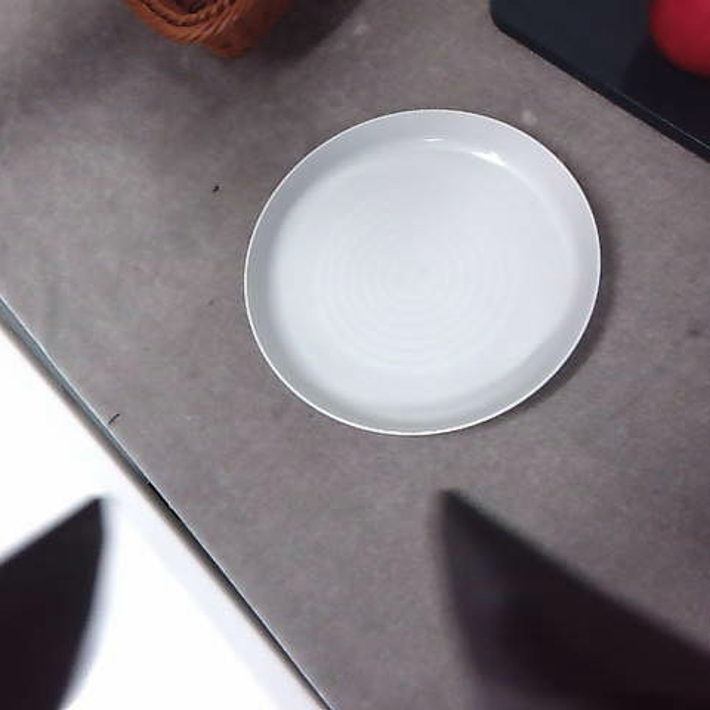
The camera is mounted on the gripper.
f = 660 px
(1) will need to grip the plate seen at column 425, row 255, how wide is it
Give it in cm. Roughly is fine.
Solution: around 19 centimeters
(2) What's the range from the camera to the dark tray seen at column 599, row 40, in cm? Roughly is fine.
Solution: around 37 centimeters
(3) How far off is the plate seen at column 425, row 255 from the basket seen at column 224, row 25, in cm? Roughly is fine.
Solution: around 18 centimeters
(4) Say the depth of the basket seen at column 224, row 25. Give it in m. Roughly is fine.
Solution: around 0.39 meters
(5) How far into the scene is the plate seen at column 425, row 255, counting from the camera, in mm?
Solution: around 372 millimeters
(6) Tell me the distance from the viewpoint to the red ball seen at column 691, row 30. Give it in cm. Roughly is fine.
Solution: around 32 centimeters
